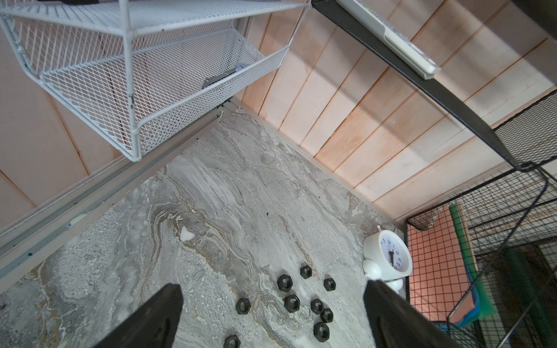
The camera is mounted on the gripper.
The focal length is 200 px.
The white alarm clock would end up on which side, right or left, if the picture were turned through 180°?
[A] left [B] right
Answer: [A]
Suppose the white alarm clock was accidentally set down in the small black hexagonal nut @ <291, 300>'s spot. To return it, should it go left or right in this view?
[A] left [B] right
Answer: [B]
